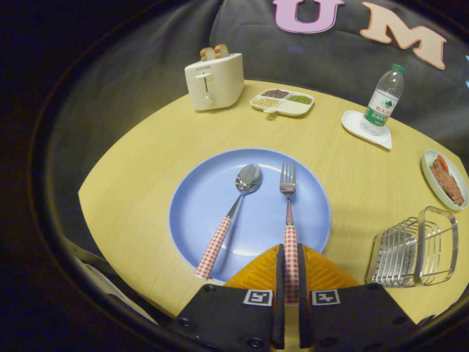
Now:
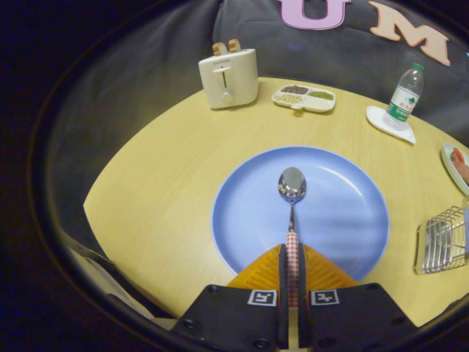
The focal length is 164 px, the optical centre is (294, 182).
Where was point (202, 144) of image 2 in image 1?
[180, 144]
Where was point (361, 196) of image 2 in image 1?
[308, 200]
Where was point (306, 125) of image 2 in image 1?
[276, 129]
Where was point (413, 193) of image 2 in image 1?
[377, 200]
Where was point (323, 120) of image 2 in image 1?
[294, 124]
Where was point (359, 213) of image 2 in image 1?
[303, 217]
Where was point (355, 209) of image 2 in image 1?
[300, 213]
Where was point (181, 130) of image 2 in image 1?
[166, 130]
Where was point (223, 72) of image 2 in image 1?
[204, 78]
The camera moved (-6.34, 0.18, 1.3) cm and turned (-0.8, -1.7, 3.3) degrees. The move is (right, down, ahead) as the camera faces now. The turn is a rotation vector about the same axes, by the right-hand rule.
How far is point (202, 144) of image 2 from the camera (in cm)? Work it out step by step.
Match in image 1: (180, 144)
Lens distortion: too large to triangulate
Estimated depth ≈ 27.4 cm
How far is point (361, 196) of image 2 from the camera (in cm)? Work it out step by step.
Match in image 1: (308, 200)
Lens distortion: too large to triangulate
Estimated depth ≈ 21.4 cm
